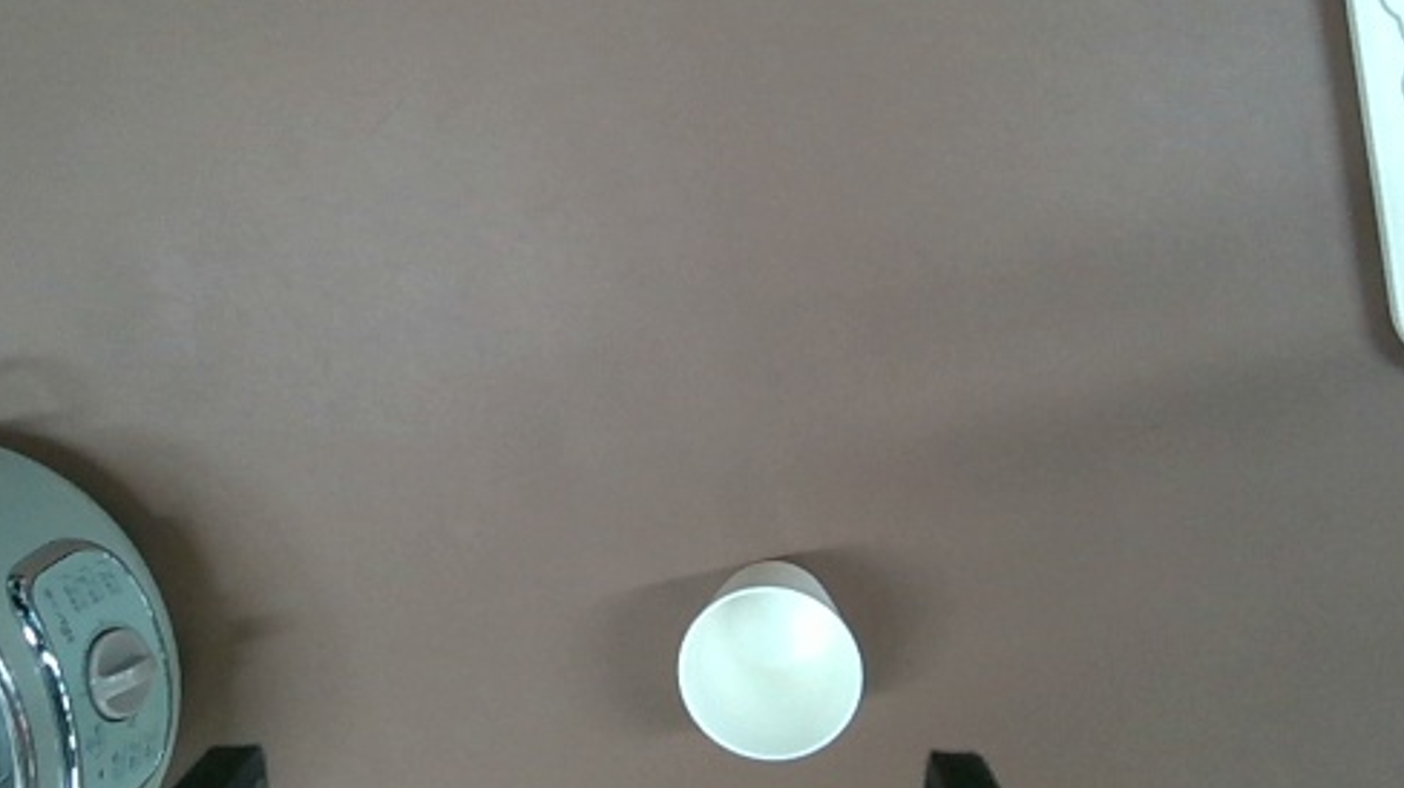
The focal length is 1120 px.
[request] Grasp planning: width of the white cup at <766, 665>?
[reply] around 7.7 cm
